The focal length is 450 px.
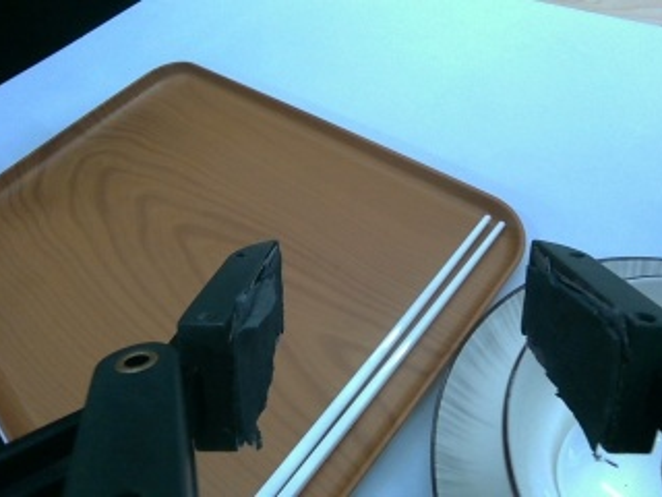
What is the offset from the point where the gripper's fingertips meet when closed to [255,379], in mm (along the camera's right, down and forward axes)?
(-31, 17, -32)

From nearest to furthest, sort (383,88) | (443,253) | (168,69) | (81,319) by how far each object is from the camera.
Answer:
(443,253) → (81,319) → (383,88) → (168,69)

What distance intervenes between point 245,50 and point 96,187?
19.1cm

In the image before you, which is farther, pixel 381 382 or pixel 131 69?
pixel 131 69

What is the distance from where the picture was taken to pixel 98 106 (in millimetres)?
416

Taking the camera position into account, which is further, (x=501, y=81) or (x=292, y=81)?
(x=292, y=81)

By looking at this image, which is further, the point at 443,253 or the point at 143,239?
the point at 143,239

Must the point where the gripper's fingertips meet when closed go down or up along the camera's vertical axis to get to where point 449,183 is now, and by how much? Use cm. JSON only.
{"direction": "up", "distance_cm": 4.7}

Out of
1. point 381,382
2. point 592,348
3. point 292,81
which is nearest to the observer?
point 592,348

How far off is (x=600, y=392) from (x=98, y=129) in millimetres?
443

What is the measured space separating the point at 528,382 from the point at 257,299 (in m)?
0.122

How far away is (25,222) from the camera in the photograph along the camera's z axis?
1.183 feet

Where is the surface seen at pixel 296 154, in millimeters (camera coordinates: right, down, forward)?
(-24, -69, 332)

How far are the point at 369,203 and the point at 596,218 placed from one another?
135 mm

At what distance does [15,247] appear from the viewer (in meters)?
0.347

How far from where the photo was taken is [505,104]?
317 mm

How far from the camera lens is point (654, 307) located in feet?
0.225

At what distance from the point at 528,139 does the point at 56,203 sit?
1.160 feet

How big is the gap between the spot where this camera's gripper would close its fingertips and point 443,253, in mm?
150

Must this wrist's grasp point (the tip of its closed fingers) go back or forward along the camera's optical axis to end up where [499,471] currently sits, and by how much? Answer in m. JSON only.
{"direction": "forward", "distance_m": 0.066}

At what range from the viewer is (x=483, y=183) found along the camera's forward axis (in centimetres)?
28.0

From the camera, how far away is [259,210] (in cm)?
30.7

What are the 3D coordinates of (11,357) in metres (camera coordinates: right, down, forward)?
(-0.193, 0.066, 0.287)

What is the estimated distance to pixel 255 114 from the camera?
0.371 meters

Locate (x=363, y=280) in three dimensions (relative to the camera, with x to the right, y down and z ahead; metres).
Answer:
(0.019, 0.018, 0.256)

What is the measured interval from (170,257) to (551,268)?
260 mm

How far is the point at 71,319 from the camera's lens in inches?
11.50
